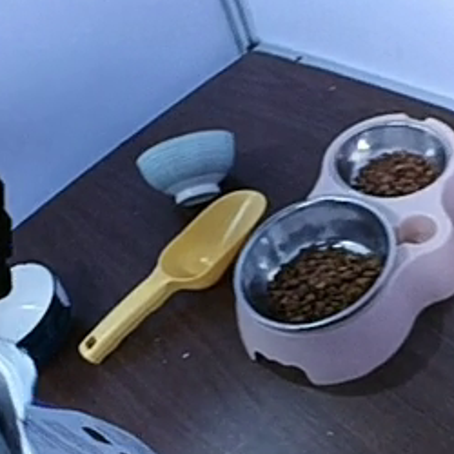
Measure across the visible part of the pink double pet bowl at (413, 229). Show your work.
Actual span: about 14.2 cm
Edge pixels: (305, 202), (426, 306)
Span in pixels = sqrt((426 - 305)^2 + (306 - 202)^2) = 160 px
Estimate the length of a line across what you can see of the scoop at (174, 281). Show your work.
Actual span: about 23.1 cm
Edge pixels: (93, 362), (262, 194)
Span in pixels = sqrt((262 - 93)^2 + (362 - 194)^2) = 238 px
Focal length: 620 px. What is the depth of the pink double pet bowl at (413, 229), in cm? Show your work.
Distance = focal length * actual span / span in pixels = 620 * 14.2 / 160 = 55.0 cm
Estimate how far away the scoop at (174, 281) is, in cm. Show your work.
Distance = focal length * actual span / span in pixels = 620 * 23.1 / 238 = 60.2 cm
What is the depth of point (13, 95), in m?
0.760
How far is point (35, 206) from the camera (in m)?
0.847
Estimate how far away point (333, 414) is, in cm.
47.5
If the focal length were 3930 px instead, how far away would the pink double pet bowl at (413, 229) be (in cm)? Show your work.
Distance = focal length * actual span / span in pixels = 3930 * 14.2 / 160 = 348.8 cm
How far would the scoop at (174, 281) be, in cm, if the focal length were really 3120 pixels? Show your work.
Distance = focal length * actual span / span in pixels = 3120 * 23.1 / 238 = 302.8 cm
